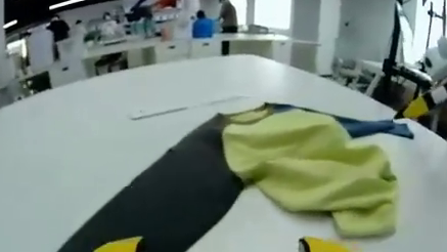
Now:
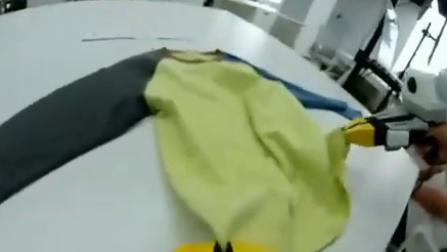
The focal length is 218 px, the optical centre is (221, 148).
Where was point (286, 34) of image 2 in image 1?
[306, 58]
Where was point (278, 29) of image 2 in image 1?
[297, 55]
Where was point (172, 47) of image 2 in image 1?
[226, 111]
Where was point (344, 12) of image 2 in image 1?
[350, 19]
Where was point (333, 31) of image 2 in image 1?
[347, 40]
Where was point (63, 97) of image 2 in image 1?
[145, 187]
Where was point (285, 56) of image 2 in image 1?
[324, 89]
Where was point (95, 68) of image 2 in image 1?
[162, 151]
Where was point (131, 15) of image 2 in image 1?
[168, 83]
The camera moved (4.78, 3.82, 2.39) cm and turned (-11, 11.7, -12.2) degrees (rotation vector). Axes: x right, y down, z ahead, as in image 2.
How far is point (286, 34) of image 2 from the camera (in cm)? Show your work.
Same point in image 1: (306, 58)
Lens distortion: too large to triangulate
Estimated depth ≈ 349.0 cm
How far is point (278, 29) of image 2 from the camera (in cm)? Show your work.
Same point in image 1: (297, 55)
Lens distortion: too large to triangulate
Estimated depth ≈ 357.1 cm
